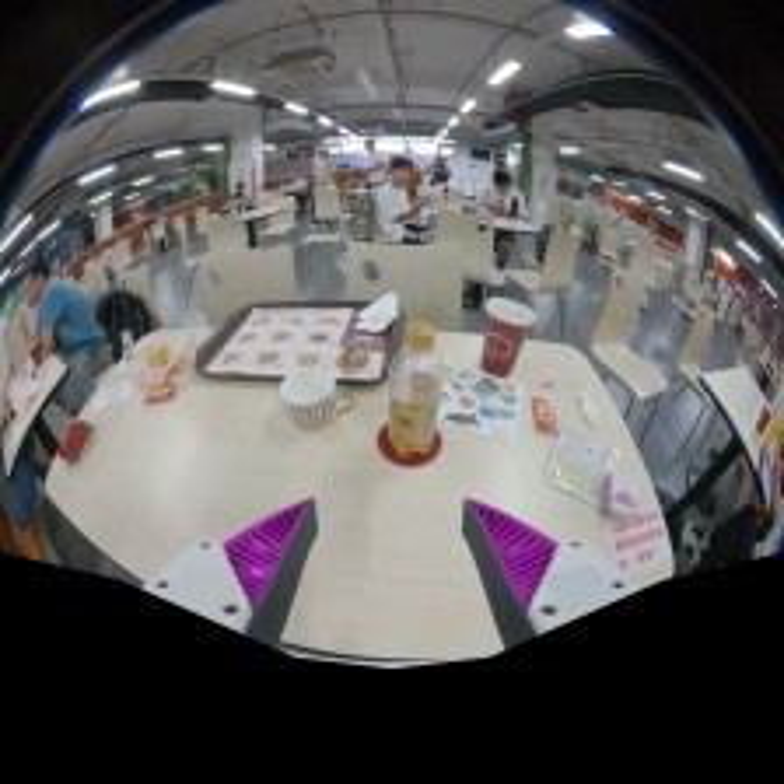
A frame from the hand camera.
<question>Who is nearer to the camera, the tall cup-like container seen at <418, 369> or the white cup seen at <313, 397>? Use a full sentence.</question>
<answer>Of the tall cup-like container seen at <418, 369> and the white cup seen at <313, 397>, the lower depth value goes to the tall cup-like container.</answer>
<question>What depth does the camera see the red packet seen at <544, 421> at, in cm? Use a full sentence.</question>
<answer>The camera is separated from the red packet seen at <544, 421> by 46.0 cm.</answer>
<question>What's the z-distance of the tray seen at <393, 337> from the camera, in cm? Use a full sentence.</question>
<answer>The tray seen at <393, 337> appears at a camera distance of 57.7 cm.</answer>
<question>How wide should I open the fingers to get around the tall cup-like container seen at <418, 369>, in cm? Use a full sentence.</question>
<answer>Edge to edge, the tall cup-like container seen at <418, 369> spans 5.4 cm.</answer>
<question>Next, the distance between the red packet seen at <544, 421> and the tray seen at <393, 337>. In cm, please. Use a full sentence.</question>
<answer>The tray seen at <393, 337> lies at a distance from the red packet seen at <544, 421> of about 31.4 cm.</answer>
